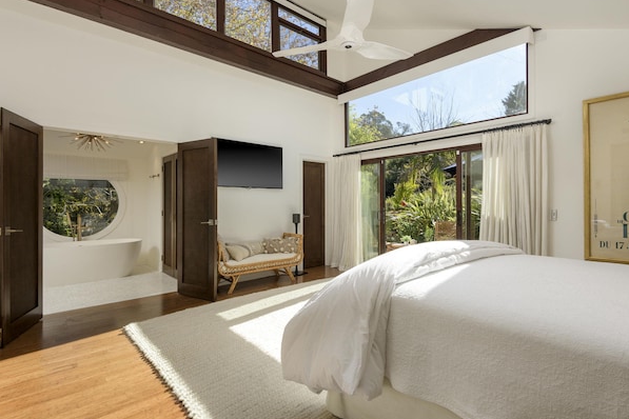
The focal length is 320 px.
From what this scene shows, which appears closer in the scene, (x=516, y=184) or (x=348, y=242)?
(x=516, y=184)

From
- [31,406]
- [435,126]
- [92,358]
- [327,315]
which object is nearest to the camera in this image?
[327,315]

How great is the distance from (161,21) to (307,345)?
3918mm

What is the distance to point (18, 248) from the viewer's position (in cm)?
287

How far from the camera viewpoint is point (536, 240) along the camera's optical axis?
11.6ft

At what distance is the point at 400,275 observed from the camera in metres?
1.54

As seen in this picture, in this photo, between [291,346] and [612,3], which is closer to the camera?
[291,346]

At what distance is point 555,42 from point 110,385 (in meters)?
5.09

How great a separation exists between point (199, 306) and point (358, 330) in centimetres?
274

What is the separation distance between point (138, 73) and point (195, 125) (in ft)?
2.83

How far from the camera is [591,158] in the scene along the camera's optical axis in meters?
3.22

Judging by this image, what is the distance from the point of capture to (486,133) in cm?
394

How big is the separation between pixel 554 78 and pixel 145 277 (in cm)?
606

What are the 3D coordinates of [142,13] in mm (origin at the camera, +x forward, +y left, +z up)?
(3550, 1885, 2160)

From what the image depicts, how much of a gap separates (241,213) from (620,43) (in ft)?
15.5

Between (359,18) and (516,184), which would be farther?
(516,184)

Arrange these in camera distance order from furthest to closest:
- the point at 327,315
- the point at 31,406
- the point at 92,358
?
1. the point at 92,358
2. the point at 31,406
3. the point at 327,315

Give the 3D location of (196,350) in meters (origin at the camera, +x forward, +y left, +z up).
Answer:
(2.52, 0.91, -1.08)

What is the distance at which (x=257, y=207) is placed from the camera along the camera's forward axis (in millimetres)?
5041

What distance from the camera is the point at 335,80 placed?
5.71 metres

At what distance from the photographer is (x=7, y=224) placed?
2679 mm

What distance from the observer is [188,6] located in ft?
12.9

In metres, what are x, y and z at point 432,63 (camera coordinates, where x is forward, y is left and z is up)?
(4.52, -1.67, 2.07)
